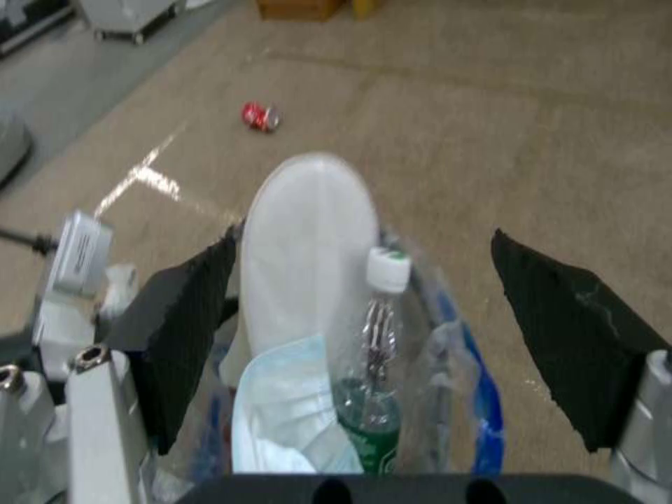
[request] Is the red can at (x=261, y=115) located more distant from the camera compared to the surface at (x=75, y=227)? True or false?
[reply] true
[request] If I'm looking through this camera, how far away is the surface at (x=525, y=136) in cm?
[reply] 82.2 cm
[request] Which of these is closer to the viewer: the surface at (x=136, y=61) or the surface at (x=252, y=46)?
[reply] the surface at (x=252, y=46)
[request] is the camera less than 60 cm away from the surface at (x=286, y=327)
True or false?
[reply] true
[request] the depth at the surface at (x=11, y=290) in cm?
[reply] 99.7 cm
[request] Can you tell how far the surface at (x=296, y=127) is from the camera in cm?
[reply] 108.8 cm
